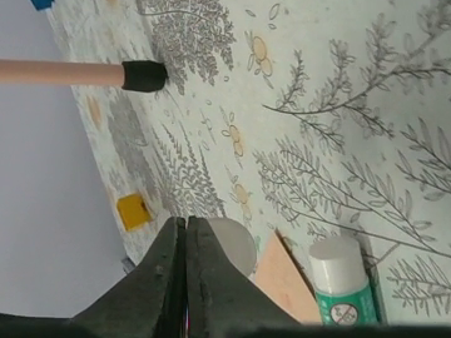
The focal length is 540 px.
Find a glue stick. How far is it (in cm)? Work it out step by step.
Location: (338, 277)
Endpoints: (315, 289), (367, 276)
Size in pixels = √((367 − 315)² + (289 − 276)²) = 54 px
Real size ≈ 1.8 cm
Depth = focal length × real size / size in pixels = 540 × 1.8 / 54 = 18.0 cm
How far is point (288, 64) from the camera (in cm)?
19.6
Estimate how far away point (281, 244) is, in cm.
25.4
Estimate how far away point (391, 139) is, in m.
0.16
